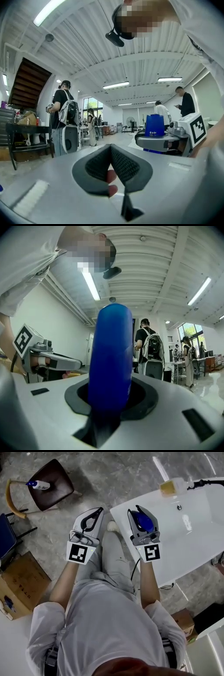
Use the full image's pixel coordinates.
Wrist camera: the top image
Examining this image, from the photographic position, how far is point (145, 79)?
267.4cm

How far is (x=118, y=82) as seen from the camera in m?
2.942

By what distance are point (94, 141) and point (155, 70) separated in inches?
149.75

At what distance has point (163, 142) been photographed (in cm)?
10.7

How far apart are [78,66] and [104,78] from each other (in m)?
1.152

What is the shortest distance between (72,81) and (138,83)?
297.6 cm

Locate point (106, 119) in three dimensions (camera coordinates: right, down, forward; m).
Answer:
(-0.428, 0.566, 5.116)

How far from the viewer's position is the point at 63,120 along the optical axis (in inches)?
31.67

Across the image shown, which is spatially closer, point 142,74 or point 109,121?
point 142,74

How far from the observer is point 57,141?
0.788m

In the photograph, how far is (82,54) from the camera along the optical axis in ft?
4.675

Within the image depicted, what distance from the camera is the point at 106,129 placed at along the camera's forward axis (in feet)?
15.596

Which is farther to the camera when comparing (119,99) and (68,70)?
(119,99)

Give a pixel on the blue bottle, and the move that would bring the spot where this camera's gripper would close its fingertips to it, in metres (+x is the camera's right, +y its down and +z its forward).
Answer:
(155,125), offset (0.100, -0.018, 0.034)

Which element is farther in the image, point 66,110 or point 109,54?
point 109,54

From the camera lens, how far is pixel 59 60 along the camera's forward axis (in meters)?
1.428

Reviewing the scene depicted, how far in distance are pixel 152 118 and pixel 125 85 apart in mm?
3470

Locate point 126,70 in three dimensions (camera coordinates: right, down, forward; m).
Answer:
(0.575, -1.579, 2.210)
